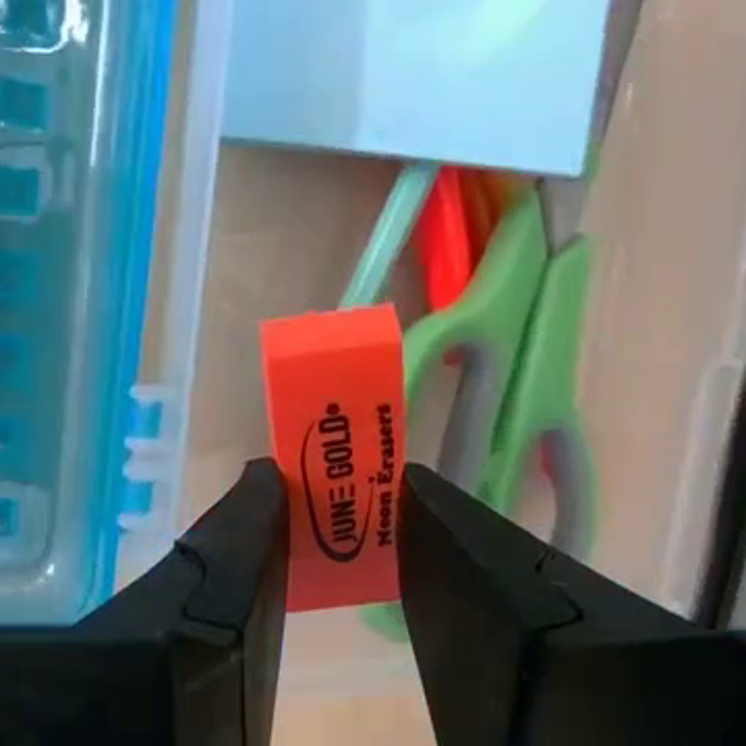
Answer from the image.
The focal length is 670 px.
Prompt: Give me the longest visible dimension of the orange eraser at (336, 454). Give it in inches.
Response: 1.7

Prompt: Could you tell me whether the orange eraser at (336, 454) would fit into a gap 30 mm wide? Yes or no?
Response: Yes

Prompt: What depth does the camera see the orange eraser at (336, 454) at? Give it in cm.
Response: 9.2

